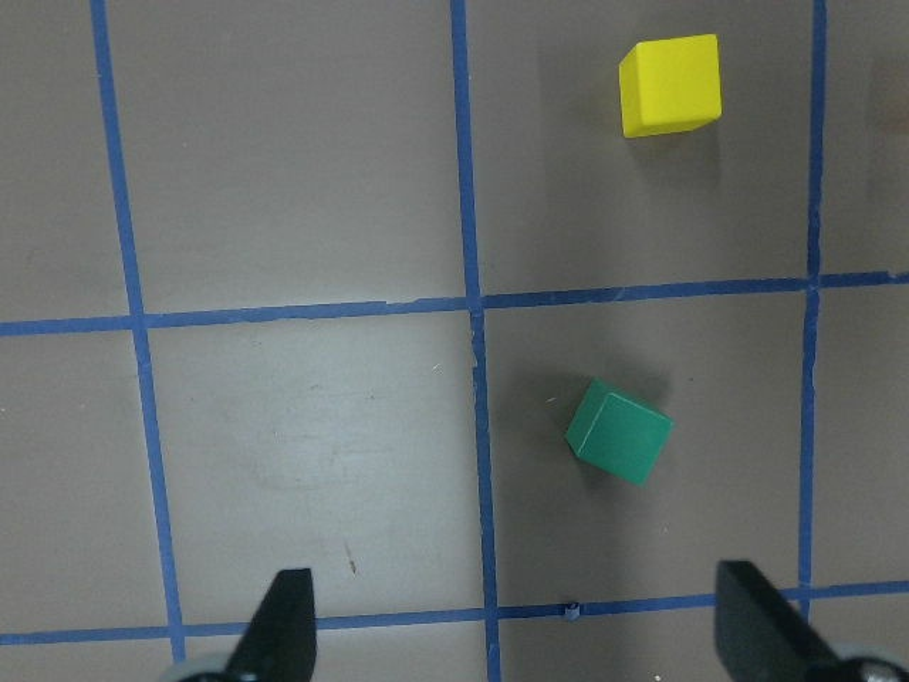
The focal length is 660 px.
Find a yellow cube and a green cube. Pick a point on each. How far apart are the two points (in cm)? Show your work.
Yellow cube: at (671, 85), depth ≈ 40.5 cm
Green cube: at (618, 431), depth ≈ 43.3 cm
Offset across the image ≈ 21.8 cm
Depth offset = 43.3 - 40.5 = 2.8 cm
Straight-line distance = sqrt(offset across the image^2 + depth offset^2) = sqrt(21.8^2 + 2.8^2) = 22.0 cm
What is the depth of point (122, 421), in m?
0.478
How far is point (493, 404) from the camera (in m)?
0.481
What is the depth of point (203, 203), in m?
0.457
